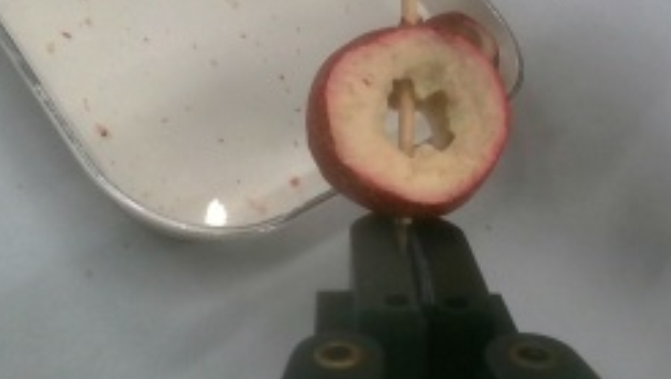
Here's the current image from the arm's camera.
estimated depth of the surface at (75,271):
123 millimetres
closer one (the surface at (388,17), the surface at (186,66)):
the surface at (186,66)
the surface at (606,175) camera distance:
225 millimetres
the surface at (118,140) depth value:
139 millimetres
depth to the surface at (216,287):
134 millimetres
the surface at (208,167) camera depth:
146 millimetres
